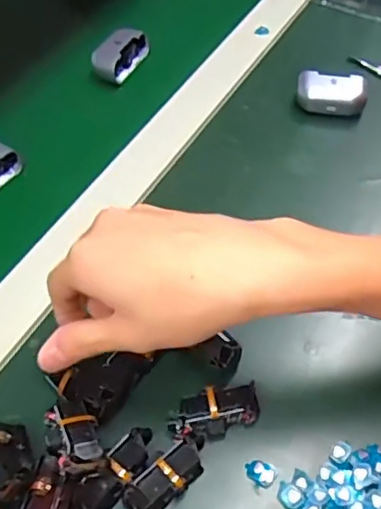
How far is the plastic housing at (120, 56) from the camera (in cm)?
51.0
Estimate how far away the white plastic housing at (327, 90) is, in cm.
48.8
